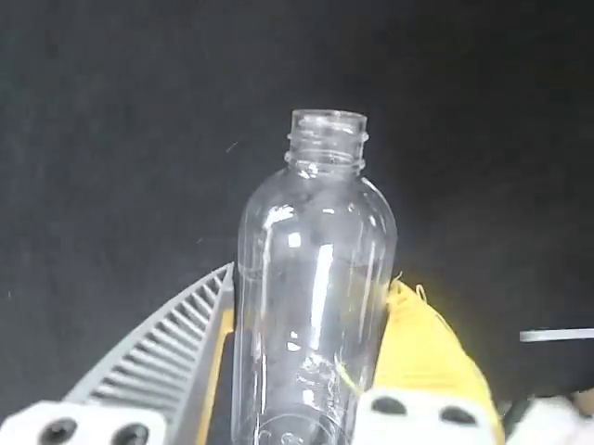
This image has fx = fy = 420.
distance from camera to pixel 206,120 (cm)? 15.6cm
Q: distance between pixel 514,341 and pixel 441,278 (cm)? 4.0cm
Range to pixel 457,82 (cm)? 14.1cm
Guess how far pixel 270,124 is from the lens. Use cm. 15.3cm
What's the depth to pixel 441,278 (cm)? 16.4cm
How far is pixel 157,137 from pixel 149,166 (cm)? 1.2cm
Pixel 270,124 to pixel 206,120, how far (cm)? 2.4cm
